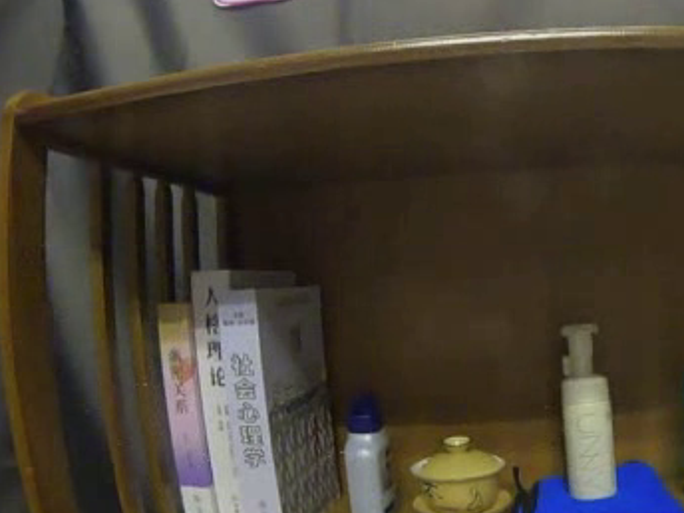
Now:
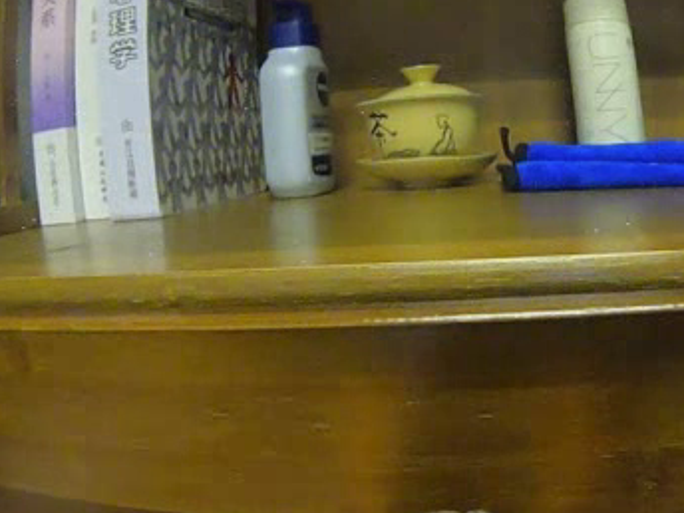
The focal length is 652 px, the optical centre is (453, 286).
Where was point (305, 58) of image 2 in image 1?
[375, 443]
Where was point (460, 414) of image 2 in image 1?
out of view
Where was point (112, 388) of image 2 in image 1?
out of view
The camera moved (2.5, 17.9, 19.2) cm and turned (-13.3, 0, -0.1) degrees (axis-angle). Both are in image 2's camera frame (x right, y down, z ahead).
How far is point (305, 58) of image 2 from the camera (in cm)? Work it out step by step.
Match in image 1: (375, 443)
Lens distortion: too large to triangulate
Depth ~ 36.0 cm
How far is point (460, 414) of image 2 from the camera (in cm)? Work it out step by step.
Match in image 1: out of view, so can't triangulate
Depth ~ 14.8 cm
